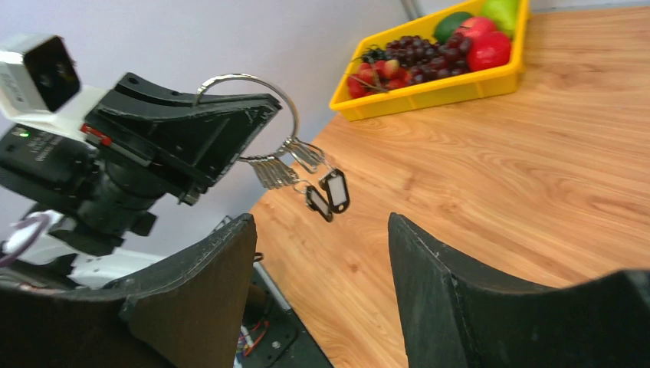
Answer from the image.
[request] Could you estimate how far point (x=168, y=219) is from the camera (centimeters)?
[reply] 75.3
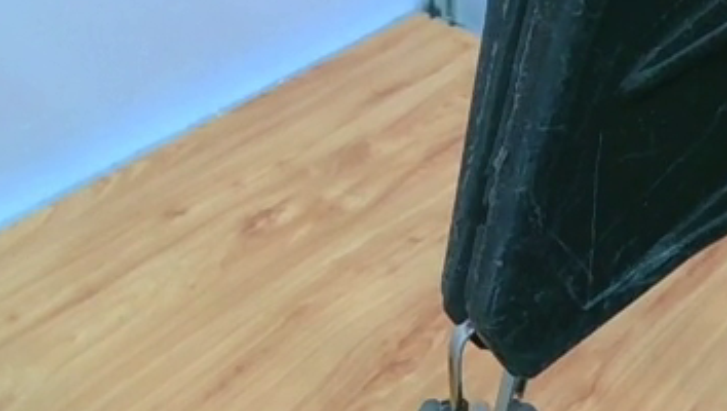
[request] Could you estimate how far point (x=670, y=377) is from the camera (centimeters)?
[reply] 56.3
